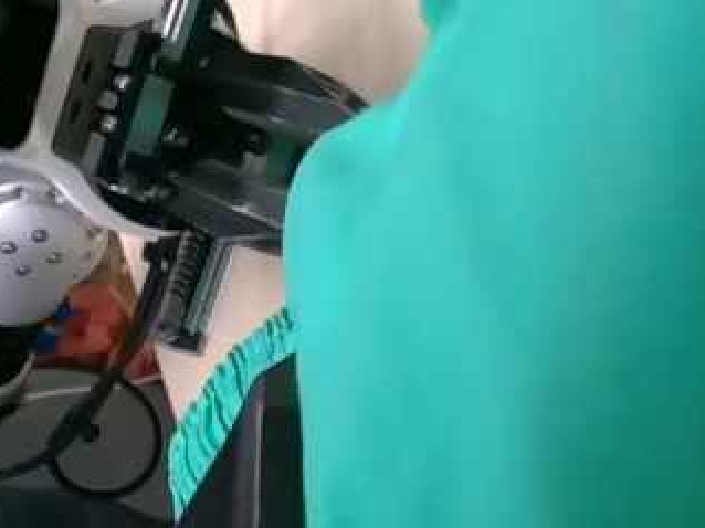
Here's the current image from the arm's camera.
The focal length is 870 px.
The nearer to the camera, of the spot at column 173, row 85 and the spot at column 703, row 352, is the spot at column 703, row 352.
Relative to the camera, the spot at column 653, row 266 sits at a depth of 3.2 in.
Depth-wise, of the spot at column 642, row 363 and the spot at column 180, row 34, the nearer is the spot at column 642, row 363.
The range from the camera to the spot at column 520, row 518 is 2.8 in.
